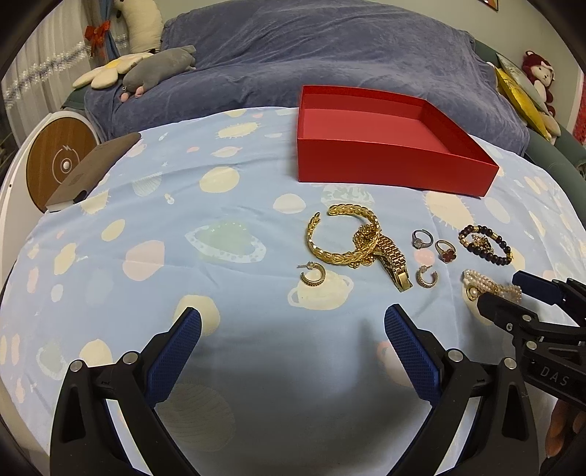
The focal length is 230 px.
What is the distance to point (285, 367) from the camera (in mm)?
121

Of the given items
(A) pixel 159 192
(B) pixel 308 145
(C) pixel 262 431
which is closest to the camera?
(C) pixel 262 431

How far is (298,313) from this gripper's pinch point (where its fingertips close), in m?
0.015

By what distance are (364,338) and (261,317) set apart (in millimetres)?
67

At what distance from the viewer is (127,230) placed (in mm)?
193

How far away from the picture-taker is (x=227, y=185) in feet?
0.739

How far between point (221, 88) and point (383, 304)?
2.900ft

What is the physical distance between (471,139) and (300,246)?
0.282 m

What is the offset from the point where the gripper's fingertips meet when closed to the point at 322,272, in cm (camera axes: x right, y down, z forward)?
(2.0, -1.6, 3.1)

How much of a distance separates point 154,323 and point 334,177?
0.206m

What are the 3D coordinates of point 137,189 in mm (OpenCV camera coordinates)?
(-199, -72, 231)

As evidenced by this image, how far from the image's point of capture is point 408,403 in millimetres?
100

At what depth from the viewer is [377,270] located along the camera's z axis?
0.161 meters

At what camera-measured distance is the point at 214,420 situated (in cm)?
9.8

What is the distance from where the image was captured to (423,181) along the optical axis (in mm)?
208

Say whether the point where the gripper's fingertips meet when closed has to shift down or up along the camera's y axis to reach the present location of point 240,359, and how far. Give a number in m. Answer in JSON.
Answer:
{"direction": "down", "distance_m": 0.034}

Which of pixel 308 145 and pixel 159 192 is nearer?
pixel 308 145

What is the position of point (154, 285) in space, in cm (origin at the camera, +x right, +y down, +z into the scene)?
(-11.1, 3.1, 15.5)

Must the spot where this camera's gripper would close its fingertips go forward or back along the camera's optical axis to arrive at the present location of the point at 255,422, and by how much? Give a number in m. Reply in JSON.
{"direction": "back", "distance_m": 0.031}

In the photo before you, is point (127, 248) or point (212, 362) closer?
point (212, 362)

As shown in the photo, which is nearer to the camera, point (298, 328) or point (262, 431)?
point (262, 431)

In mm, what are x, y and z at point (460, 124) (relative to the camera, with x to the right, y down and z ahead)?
(685, -502, 643)

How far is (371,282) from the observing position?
0.155m

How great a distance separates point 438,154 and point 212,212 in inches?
9.02

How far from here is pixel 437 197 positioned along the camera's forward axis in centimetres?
21.2

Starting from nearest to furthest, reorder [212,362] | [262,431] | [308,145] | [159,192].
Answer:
[262,431], [212,362], [308,145], [159,192]

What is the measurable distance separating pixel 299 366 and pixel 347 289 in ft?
0.203
